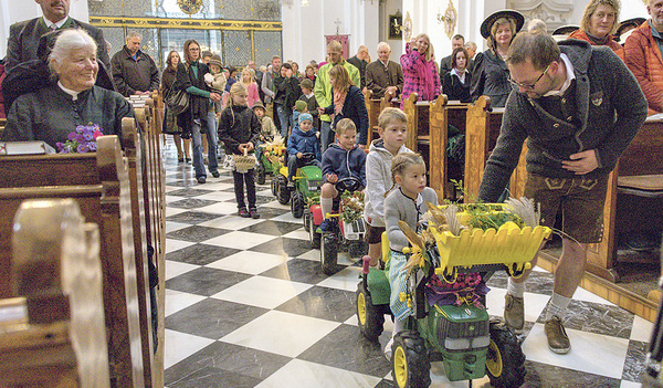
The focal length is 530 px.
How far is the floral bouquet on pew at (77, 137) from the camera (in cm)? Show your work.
Edge pixels: (55, 143), (97, 138)
Physical span ≈ 19.7 cm
Span in pixels = sqrt((97 - 55)^2 + (143 - 138)^2) = 42 px
Distance = focal length * physical span / span in pixels = 530 * 19.7 / 42 = 248.6 cm
